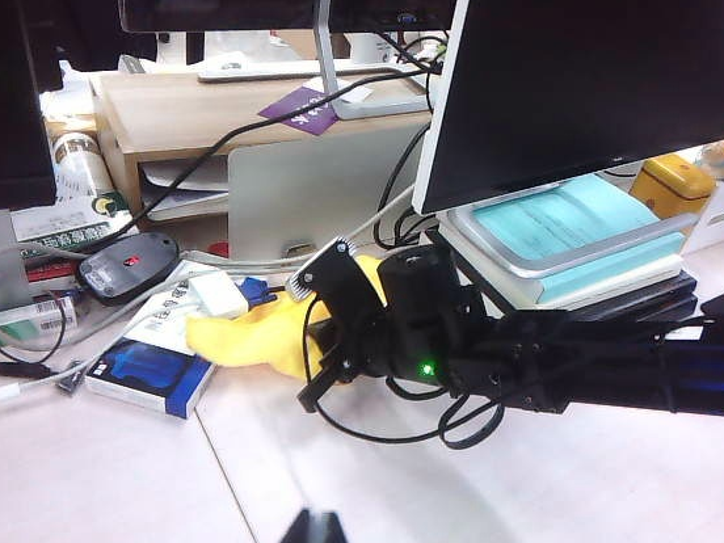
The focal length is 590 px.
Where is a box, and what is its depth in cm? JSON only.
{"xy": [672, 185], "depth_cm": 79.3}
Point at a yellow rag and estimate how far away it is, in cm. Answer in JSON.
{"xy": [264, 336], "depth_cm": 58.4}
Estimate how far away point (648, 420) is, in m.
0.624
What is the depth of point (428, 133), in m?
0.489
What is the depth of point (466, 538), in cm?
49.2
